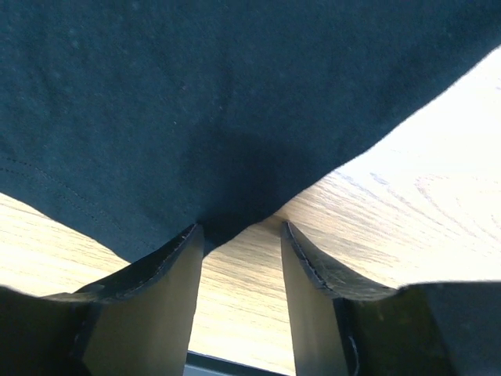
- How much reach is still needed along the approach axis to get level with the black fabric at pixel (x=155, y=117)? A rough figure will do.
- It's 16 mm.
- Should the hand be moved left or right to match up with the black fabric?
- From what I can see, left.
